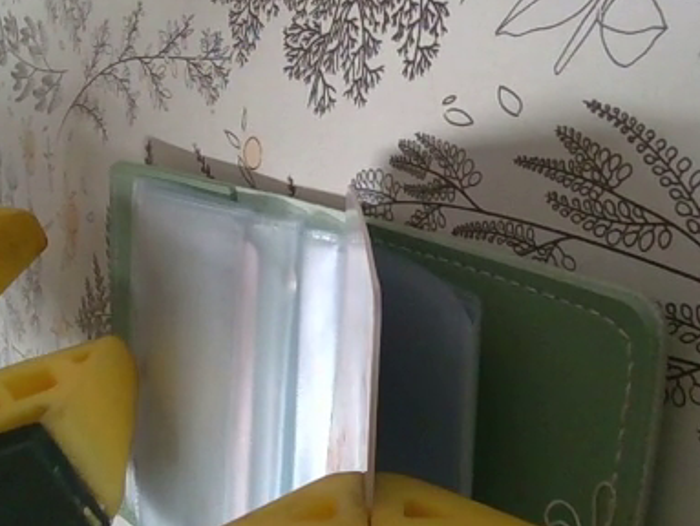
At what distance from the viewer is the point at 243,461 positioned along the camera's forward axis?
0.538 ft

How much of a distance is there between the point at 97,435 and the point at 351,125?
89mm

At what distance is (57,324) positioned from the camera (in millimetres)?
279

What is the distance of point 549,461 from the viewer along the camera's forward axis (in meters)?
0.100

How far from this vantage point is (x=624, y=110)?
90 mm

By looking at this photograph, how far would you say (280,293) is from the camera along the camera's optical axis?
0.148m

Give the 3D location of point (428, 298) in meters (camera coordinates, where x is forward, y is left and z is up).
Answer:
(0.111, -0.012, -0.005)

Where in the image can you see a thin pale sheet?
(360,329)

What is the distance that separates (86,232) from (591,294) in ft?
0.646

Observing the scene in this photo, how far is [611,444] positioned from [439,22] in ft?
0.225

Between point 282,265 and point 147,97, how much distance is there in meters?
0.086

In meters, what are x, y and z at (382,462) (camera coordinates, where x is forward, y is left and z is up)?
(0.123, -0.006, -0.034)

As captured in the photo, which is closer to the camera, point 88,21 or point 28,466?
point 28,466

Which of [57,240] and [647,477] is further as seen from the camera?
[57,240]

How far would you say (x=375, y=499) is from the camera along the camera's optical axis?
0.083 meters

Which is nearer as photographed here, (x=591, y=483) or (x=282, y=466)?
(x=591, y=483)

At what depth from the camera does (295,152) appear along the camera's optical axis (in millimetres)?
147

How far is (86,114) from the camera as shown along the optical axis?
9.47 inches
